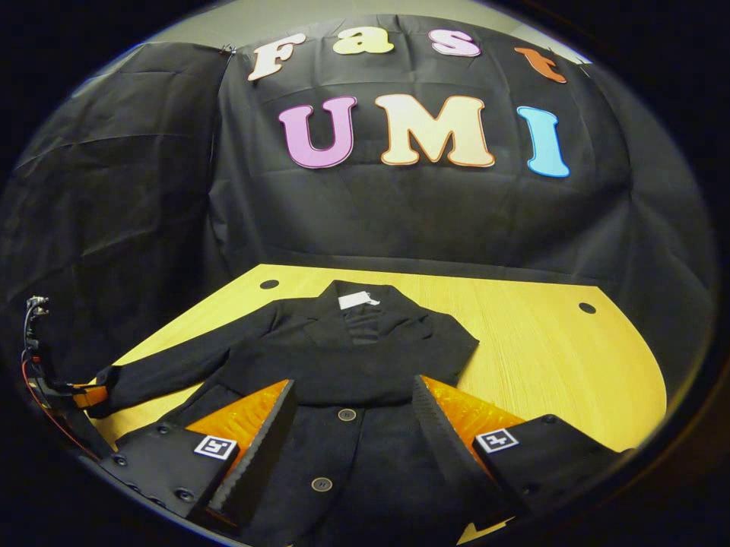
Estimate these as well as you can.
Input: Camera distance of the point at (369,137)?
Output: About 28.6 inches
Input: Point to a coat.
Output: (352,357)
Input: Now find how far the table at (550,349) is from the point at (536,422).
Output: About 15.0 inches
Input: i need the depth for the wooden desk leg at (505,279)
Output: I don't see the wooden desk leg anywhere in the frame.
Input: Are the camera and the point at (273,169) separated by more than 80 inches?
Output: No
